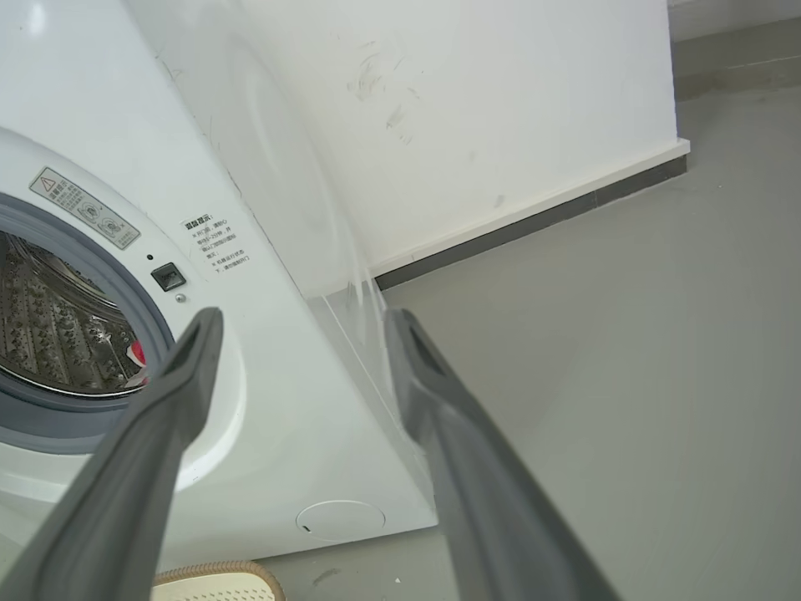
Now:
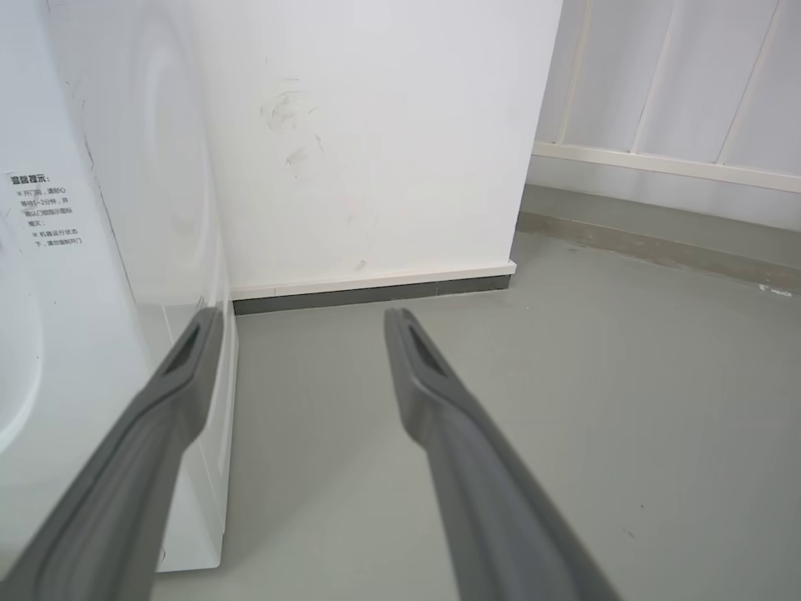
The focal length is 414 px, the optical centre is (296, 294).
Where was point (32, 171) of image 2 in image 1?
[198, 215]
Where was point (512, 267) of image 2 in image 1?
[685, 146]
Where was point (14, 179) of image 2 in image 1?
[187, 225]
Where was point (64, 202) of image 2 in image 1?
[228, 231]
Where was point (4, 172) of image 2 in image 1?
[179, 222]
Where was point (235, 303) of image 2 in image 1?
[377, 279]
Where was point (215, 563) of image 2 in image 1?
[435, 521]
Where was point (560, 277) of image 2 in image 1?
[754, 137]
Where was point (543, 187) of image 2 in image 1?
[698, 39]
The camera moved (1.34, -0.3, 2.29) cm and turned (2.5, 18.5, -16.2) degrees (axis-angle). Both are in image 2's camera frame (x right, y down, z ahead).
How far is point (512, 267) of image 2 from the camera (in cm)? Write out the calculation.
In image 1: (685, 146)
Lens distortion: too large to triangulate
Depth by eye ≈ 99.4 cm
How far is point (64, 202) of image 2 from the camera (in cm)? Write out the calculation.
In image 1: (228, 231)
Lens distortion: small
Without the rotation = (228, 231) rotated by (-2.5, -18.5, 16.2) degrees = (102, 205)
Disparity in x = 102 − 64 = 38 px
Pixels from centre = 102 − 296 = -194 px
Depth = (focal length × move right − pixels from centre × move ahead) / disparity = (414 × 1.34 − (-194) × 2.29) / 38 = (554.76 − (-444.26)) / 38 = 999.02 / 38 = 26.3 cm
